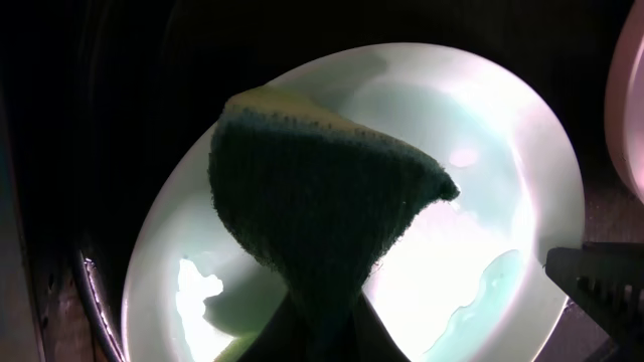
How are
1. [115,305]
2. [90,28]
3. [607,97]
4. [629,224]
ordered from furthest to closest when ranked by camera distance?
1. [629,224]
2. [607,97]
3. [115,305]
4. [90,28]

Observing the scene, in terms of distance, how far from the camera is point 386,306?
151mm

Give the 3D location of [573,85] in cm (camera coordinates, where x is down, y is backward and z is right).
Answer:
(-4.3, -14.5, 11.2)

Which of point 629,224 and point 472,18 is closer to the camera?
point 472,18

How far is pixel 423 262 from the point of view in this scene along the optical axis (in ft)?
0.49

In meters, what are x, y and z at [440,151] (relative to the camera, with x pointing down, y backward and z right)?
(-0.012, -0.133, 0.047)

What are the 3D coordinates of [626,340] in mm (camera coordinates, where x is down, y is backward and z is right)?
(61, -125, 116)

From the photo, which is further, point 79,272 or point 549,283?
point 549,283

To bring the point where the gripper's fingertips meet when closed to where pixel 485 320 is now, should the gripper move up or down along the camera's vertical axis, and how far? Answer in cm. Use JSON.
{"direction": "down", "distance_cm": 3.8}

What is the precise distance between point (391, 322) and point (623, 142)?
0.13 metres

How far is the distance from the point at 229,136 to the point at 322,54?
0.173ft

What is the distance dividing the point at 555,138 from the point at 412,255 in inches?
3.07

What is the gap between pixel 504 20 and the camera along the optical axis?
12.7cm

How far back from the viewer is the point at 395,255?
14.4 centimetres

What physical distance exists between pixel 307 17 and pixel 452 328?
6.26 inches

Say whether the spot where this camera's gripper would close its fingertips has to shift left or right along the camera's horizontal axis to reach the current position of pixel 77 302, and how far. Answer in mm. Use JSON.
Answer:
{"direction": "left", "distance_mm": 85}

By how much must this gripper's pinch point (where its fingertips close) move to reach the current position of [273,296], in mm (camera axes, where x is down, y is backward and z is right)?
(10, -30, -19)

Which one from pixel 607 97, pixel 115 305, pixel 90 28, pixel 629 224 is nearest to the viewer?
pixel 90 28

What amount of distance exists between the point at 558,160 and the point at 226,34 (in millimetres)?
142

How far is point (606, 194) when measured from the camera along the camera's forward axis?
173 mm

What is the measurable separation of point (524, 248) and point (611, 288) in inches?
1.35

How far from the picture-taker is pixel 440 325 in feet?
0.54

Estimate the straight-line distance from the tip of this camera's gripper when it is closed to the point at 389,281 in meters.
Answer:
0.06

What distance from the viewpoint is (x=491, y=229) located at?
0.15 metres

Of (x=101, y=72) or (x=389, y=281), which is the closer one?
(x=101, y=72)

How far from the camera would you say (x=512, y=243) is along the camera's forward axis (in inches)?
6.22

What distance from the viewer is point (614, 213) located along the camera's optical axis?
0.18m
